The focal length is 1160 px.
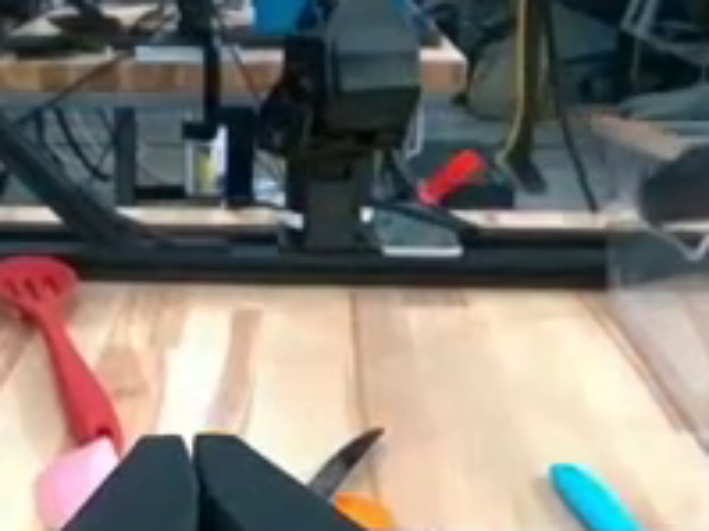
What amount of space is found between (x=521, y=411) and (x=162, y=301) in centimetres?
24.5

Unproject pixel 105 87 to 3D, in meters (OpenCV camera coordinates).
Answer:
(-0.369, -0.264, 1.685)

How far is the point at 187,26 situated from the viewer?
184.1cm

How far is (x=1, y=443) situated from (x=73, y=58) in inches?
49.74

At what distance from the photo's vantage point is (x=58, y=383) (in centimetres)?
58.4

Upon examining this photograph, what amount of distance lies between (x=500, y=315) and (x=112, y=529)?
652 mm

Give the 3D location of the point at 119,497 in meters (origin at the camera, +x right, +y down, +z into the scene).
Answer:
(-0.018, 0.018, 0.087)

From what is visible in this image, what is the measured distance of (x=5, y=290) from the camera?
690mm

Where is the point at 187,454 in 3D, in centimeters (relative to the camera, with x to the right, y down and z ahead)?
(-1.5, 1.6, 10.0)

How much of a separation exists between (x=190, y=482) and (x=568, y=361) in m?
0.582

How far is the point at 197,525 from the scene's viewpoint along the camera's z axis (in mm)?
87

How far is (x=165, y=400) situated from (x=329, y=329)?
137mm

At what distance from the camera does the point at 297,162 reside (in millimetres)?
758

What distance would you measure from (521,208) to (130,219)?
0.270 meters

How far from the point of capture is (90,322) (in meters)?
0.687

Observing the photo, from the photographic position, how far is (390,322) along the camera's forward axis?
2.331 ft

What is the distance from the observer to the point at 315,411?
1.909 feet

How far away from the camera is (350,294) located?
75.8 cm
